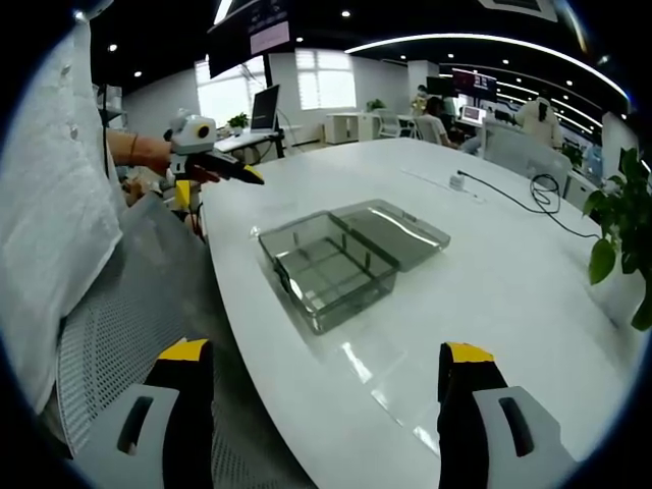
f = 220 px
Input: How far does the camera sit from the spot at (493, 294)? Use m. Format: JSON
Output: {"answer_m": 0.226}
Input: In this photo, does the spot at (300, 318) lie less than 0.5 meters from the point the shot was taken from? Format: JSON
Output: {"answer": true}
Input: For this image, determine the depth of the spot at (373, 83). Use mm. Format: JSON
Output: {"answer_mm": 4538}
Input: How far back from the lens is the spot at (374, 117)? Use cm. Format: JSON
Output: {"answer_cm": 336.5}
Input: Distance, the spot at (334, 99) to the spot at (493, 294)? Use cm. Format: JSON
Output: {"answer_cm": 571.6}
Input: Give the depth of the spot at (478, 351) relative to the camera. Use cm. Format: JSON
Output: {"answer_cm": 7.9}
